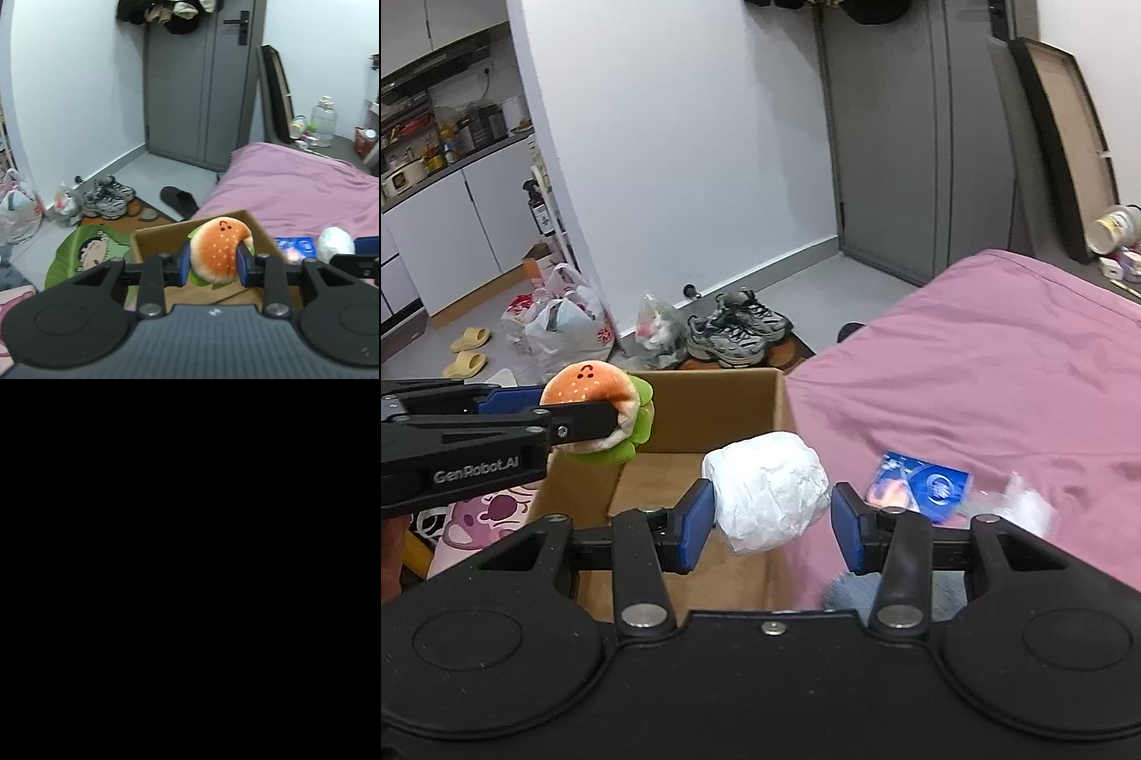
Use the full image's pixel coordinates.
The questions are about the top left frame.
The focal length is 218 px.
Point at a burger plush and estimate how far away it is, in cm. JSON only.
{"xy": [220, 252], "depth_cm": 13.9}
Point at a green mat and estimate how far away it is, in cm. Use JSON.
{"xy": [79, 253], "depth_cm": 81.7}
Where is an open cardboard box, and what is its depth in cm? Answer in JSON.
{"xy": [156, 235], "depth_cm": 24.6}
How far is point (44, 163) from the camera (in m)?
0.842
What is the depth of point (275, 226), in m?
0.400
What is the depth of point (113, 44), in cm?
94.7
